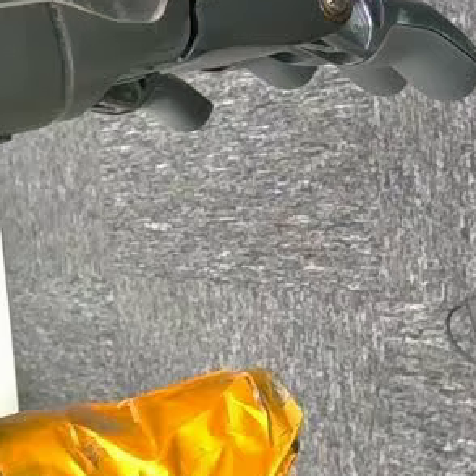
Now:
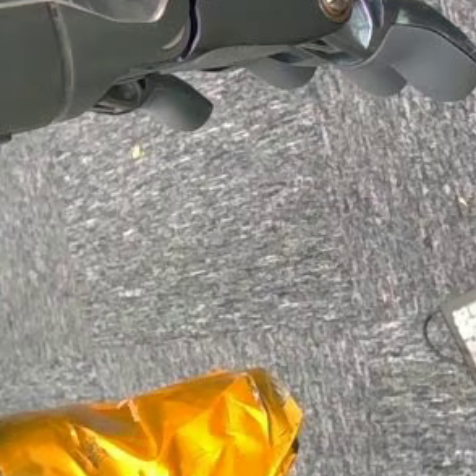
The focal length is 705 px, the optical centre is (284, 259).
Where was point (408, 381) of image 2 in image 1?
[423, 364]
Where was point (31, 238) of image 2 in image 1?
[63, 153]
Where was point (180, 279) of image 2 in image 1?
[208, 221]
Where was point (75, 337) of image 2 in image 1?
[97, 258]
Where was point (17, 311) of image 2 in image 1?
[42, 222]
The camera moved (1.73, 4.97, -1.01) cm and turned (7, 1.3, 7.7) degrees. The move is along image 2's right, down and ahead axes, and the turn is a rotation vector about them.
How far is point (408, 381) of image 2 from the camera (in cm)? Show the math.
In image 1: (423, 364)
Lens distortion: small
Corrected for the turn = (423, 364) rotated by (-7, -1.3, -7.7) degrees = (429, 434)
Parallax in y = 434 − 381 = 53 px
Pixels from centre = 434 − 259 = 175 px
Depth = (focal length × move down − pixels from centre × move ahead) / parallax = (705 × 4.97 − 175 × (-1.01)) / 53 = (3503.85 − (-176.75)) / 53 = 3680.6 / 53 = 69.4 cm
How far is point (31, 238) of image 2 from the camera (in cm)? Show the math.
In image 1: (63, 153)
Lens distortion: small
Corrected for the turn = (63, 153) rotated by (-7, -1.3, -7.7) degrees = (41, 271)
Parallax in y = 271 − 238 = 33 px
Pixels from centre = 271 − 259 = 12 px
Depth = (focal length × move down − pixels from centre × move ahead) / parallax = (705 × 4.97 − 12 × (-1.01)) / 33 = (3503.85 − (-12.12)) / 33 = 3515.97 / 33 = 106.5 cm
